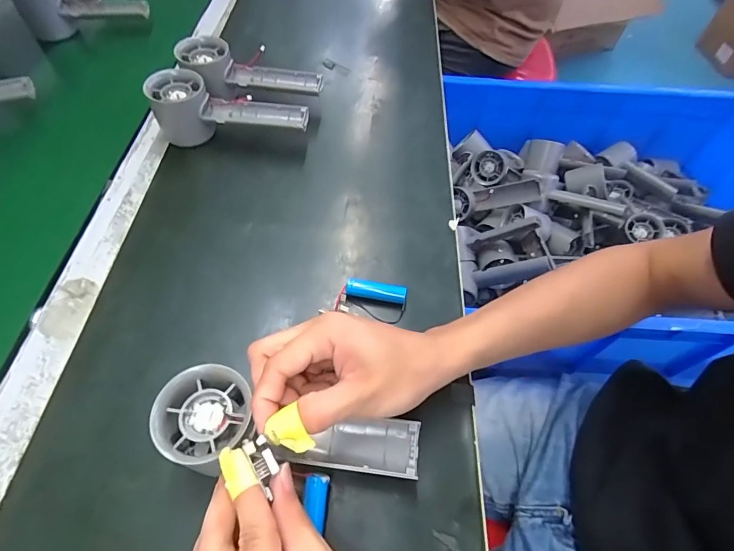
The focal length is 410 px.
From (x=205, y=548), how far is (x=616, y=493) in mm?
368

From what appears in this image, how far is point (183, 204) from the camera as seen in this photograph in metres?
0.400

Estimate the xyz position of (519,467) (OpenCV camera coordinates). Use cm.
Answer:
(17.2, 21.6, 46.0)

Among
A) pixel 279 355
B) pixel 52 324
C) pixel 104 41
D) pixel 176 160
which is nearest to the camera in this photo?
pixel 279 355

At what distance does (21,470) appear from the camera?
263 millimetres

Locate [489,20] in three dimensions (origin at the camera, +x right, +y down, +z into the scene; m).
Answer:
(0.258, -0.539, 0.869)

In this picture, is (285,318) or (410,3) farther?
(410,3)

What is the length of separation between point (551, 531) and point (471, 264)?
13.12 inches

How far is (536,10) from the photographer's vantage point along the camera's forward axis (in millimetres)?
856

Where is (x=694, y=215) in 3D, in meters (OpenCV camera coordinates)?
(0.558, -0.101, 0.696)

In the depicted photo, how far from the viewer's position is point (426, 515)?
0.265 metres

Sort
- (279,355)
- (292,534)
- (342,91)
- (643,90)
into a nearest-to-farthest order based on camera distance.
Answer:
1. (292,534)
2. (279,355)
3. (342,91)
4. (643,90)

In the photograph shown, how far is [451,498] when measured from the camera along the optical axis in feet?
0.885

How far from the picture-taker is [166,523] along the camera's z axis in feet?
0.856

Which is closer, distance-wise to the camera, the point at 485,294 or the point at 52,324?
the point at 52,324

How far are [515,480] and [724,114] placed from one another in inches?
29.18

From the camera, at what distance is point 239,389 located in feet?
0.837

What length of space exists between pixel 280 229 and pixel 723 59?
2200 mm

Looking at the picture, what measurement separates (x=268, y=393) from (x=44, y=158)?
0.570 m

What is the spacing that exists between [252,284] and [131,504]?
0.574ft

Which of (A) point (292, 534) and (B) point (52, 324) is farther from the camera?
(B) point (52, 324)

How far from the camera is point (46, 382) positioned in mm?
299

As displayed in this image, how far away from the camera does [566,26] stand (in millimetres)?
1525
